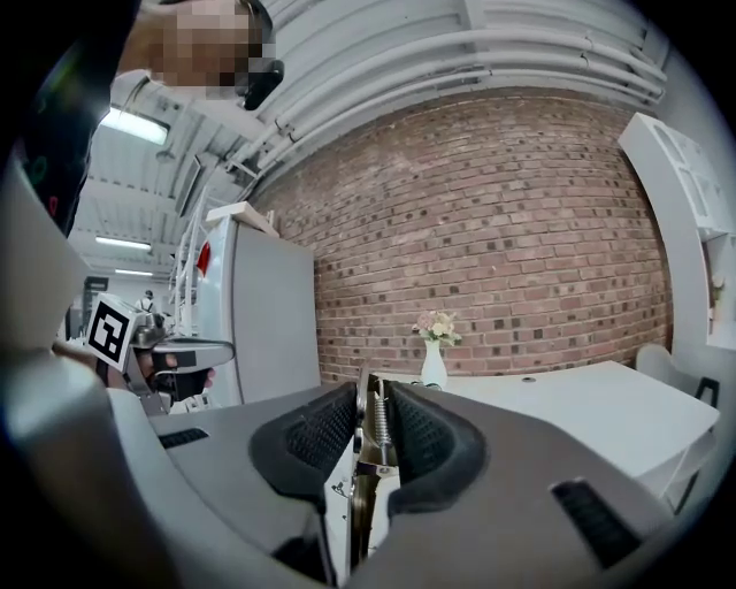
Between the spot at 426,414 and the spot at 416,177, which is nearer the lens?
It looks like the spot at 426,414 is nearer.
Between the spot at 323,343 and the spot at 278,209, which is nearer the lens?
It looks like the spot at 323,343 is nearer.
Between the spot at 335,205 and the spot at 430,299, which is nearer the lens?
It looks like the spot at 430,299 is nearer.
